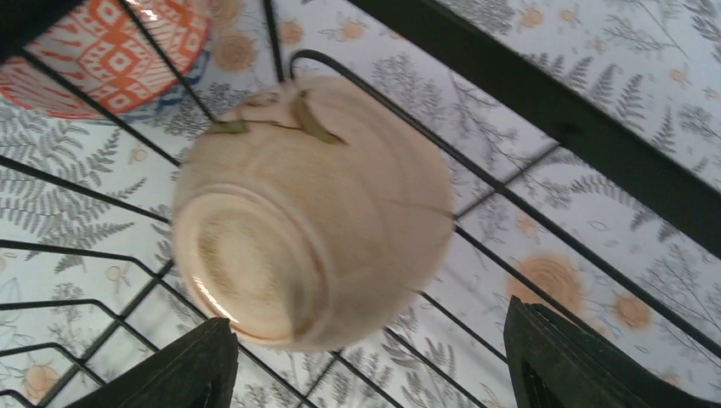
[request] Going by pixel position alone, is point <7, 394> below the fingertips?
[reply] Yes.
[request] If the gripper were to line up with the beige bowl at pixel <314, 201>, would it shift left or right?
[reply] Left.
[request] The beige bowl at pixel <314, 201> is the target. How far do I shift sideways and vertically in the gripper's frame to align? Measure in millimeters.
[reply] Aligning the claw with the beige bowl at pixel <314, 201> in the end effector's frame takes 17 mm to the left and 26 mm up.
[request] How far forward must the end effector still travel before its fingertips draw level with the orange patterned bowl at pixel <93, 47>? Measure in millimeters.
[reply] That'd be 170 mm.
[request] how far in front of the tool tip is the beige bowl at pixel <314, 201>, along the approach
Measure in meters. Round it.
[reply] I'd say 0.03 m.
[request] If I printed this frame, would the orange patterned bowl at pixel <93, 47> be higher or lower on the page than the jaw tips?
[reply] In the frame, the orange patterned bowl at pixel <93, 47> appears higher than the jaw tips.
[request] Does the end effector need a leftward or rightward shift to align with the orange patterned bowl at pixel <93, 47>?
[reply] The orange patterned bowl at pixel <93, 47>? left.
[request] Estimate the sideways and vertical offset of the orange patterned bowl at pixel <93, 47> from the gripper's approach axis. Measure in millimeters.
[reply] It's 174 mm to the left and 65 mm up in the gripper's frame.
